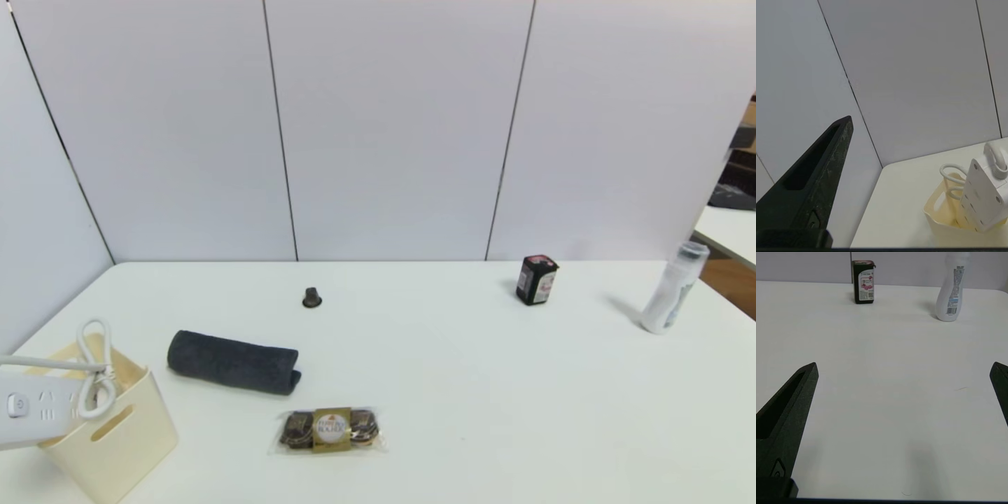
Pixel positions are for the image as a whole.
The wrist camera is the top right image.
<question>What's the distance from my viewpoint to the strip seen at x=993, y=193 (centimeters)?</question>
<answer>18.0 centimeters.</answer>
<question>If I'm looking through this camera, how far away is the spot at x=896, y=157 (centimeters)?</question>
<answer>76.7 centimeters.</answer>
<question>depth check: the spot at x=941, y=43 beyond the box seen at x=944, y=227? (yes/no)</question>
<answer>Yes.</answer>
